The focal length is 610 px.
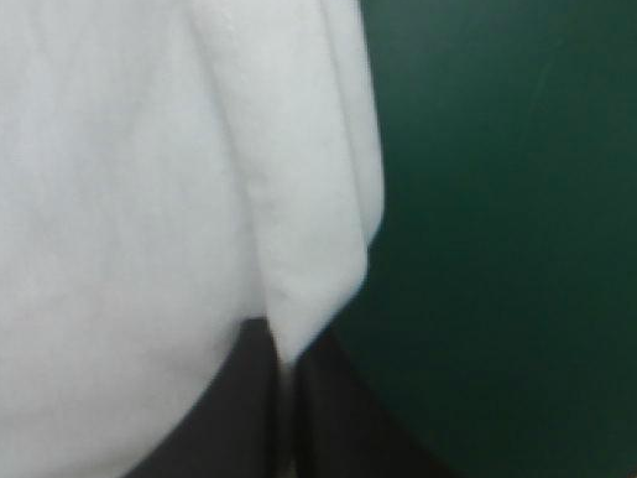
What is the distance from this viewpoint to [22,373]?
108 mm

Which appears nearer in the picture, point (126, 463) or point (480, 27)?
point (480, 27)

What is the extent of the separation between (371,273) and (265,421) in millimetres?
33

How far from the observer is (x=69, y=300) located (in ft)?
0.343

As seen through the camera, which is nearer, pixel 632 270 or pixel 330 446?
pixel 330 446

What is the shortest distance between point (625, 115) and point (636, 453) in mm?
71

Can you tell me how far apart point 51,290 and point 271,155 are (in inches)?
1.78

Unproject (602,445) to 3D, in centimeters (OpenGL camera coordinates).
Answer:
(5.6, -4.0, -12.8)

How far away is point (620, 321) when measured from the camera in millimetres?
115

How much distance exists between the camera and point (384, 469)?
0.072 metres

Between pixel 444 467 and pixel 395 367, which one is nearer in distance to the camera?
pixel 444 467

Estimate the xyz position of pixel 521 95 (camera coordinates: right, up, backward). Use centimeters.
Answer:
(3.1, 2.2, -9.5)

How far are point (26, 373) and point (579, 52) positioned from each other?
0.106 meters

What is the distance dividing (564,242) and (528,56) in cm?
3.3

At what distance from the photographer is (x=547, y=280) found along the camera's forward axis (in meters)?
0.110

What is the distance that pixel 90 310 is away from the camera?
10.6cm

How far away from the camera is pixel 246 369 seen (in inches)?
3.75

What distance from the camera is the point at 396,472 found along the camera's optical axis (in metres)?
0.071

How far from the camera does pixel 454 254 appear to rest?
0.106 metres

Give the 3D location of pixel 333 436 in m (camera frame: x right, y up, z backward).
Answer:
(0.002, -0.025, -0.079)

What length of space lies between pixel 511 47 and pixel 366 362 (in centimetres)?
5.9
